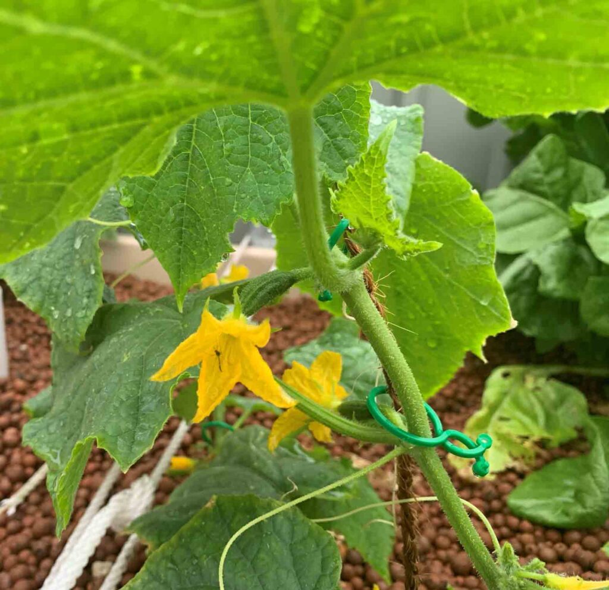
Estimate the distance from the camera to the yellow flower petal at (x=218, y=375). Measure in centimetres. 28.7
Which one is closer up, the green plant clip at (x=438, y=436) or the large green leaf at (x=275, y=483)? green plant clip
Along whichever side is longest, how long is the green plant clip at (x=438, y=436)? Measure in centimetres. 4.4
